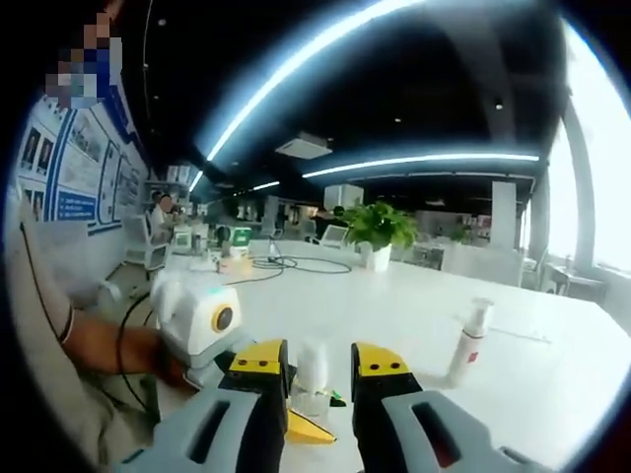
range to the surface at (x=487, y=151) - 8 feet
farther from viewpoint the surface at (x=479, y=227) vs the surface at (x=418, y=116) - the surface at (x=479, y=227)
the surface at (x=321, y=94) / the surface at (x=443, y=228) distance - 13 feet
